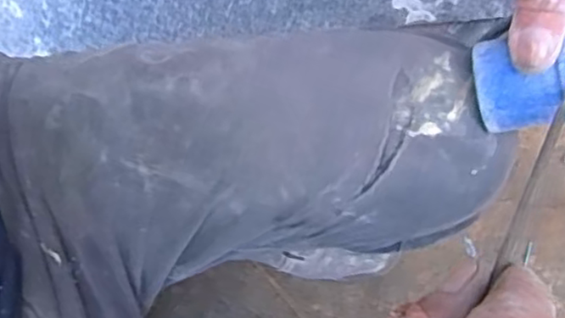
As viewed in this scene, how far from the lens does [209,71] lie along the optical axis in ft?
1.14

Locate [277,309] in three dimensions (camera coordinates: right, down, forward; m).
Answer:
(-0.005, 0.169, 0.732)

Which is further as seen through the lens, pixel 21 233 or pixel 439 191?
pixel 21 233

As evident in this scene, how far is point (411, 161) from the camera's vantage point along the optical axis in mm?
303

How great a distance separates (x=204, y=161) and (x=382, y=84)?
0.333 ft

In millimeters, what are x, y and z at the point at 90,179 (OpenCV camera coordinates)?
(-106, 11, 362)

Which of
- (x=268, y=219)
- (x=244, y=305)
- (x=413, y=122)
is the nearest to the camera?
(x=413, y=122)

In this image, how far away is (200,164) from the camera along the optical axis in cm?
34.1

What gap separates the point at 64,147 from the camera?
1.186 ft

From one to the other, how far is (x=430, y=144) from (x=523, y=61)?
0.06 meters

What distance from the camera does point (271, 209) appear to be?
0.33 metres

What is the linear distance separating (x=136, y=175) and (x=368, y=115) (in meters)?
0.13

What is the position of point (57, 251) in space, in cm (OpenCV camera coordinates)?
(-13.2, 5.4, 38.6)

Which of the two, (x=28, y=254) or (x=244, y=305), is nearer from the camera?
(x=28, y=254)

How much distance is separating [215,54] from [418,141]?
124 mm

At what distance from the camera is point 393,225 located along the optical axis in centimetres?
32.7

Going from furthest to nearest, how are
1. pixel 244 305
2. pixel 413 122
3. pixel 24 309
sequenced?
pixel 244 305, pixel 24 309, pixel 413 122

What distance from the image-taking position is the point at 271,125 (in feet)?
1.06

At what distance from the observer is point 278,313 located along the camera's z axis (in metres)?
0.73

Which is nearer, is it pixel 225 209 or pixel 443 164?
pixel 443 164

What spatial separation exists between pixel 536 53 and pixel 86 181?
242 millimetres

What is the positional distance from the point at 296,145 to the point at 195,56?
0.275 feet

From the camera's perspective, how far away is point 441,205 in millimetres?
313
